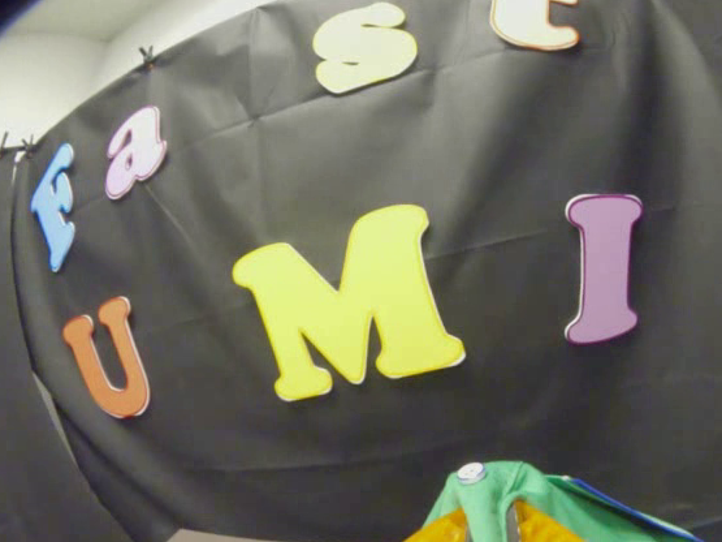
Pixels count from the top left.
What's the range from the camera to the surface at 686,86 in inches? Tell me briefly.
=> It's about 20.0 inches away.
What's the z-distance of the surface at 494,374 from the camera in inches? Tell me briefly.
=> The surface at 494,374 sits about 26.4 inches away.
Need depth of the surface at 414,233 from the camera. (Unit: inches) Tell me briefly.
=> Roughly 26.8 inches.
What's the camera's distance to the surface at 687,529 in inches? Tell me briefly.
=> Around 21.2 inches.
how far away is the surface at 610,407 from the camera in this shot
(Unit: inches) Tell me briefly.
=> It's roughly 25.2 inches from the lens.
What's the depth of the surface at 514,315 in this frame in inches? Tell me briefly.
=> 25.9 inches or so.
